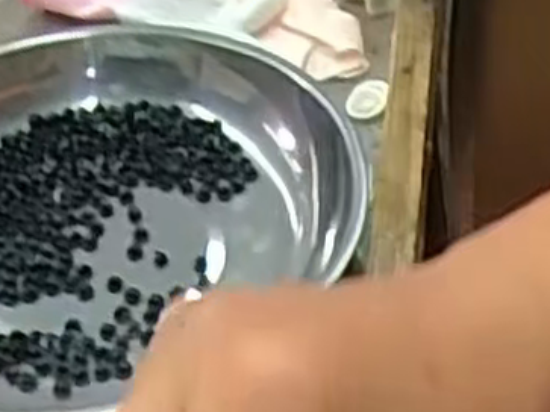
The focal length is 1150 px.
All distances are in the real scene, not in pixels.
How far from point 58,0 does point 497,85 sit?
404 millimetres

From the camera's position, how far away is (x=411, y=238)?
1.478 ft

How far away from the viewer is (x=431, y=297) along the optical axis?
0.743 feet

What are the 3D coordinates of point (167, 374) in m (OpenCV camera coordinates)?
(-0.020, 0.031, 0.214)

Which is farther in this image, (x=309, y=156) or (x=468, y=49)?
(x=468, y=49)

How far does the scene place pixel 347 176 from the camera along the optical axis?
0.461m

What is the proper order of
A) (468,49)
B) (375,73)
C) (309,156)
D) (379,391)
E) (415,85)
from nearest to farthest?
(379,391) → (309,156) → (415,85) → (375,73) → (468,49)

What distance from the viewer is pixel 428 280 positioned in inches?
9.13

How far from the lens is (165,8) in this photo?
0.603 m

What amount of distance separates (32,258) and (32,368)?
0.198 ft

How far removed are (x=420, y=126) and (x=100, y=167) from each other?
145 millimetres

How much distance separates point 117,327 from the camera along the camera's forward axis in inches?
17.92

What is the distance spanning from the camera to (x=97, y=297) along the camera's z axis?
18.48 inches

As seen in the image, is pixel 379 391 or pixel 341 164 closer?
pixel 379 391

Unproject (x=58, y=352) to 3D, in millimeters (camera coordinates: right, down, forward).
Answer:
(-83, 56, 447)

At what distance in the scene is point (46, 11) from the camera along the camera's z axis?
612 millimetres

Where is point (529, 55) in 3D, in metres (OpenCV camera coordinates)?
(0.192, -0.114, 0.858)

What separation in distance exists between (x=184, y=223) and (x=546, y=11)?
421 mm

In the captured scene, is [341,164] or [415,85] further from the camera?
[415,85]

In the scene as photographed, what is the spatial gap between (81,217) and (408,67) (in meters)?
0.163

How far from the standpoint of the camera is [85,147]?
0.533 metres

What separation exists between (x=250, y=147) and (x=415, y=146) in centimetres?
7.7

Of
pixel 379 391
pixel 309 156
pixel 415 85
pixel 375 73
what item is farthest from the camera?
pixel 375 73
